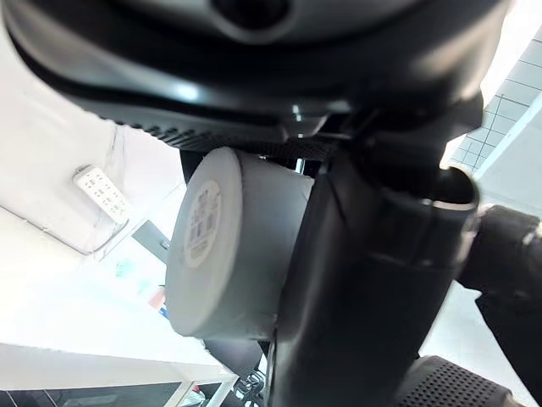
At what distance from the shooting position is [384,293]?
5.4cm

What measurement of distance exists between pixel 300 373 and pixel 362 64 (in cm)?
7.0

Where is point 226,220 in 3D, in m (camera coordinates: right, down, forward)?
(-0.016, 0.002, 0.074)

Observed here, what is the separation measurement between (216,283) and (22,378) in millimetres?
261

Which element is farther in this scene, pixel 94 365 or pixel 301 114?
pixel 94 365

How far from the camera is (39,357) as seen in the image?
0.217m

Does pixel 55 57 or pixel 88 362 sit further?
pixel 88 362

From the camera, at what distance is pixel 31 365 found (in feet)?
0.691

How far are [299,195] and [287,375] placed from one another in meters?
0.051

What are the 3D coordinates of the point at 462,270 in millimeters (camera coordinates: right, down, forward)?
(60, 19, 86)

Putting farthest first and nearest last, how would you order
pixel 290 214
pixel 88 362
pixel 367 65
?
pixel 88 362
pixel 290 214
pixel 367 65

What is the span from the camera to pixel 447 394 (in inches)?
3.55

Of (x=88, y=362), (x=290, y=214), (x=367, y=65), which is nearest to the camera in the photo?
(x=367, y=65)

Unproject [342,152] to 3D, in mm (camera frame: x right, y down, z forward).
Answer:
(13, -13, 55)

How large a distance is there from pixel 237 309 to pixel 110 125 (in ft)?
2.519

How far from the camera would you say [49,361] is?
22.7 centimetres

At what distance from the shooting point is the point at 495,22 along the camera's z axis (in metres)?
0.039

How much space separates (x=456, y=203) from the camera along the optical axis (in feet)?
0.172

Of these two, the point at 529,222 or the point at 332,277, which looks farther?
the point at 529,222

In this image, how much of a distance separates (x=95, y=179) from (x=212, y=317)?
78.6 centimetres

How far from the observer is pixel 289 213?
0.249 ft

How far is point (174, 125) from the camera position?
0.064 metres

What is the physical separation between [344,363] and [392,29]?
6.7cm
